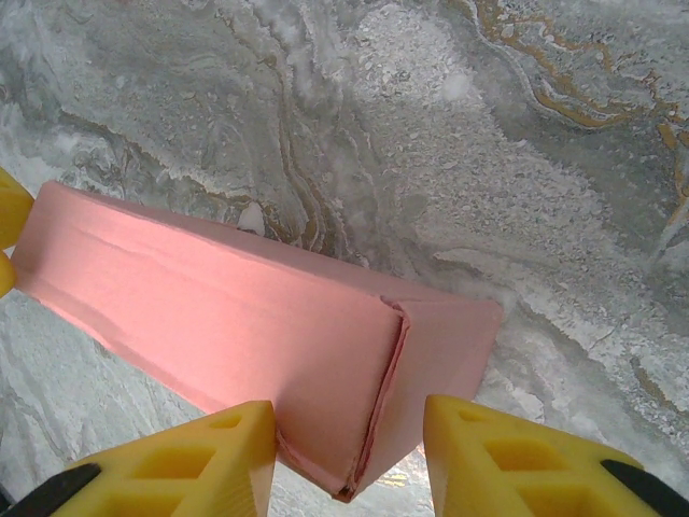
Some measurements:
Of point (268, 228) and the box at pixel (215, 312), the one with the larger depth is point (268, 228).
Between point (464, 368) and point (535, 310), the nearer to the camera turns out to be point (464, 368).
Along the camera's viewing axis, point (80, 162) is 340 mm out.
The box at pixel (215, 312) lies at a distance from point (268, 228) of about 132 mm.
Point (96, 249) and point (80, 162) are 260 mm apart.
